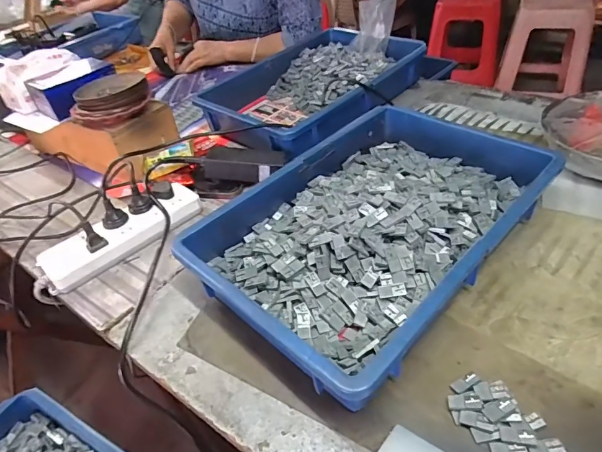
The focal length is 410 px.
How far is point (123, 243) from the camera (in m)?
0.60
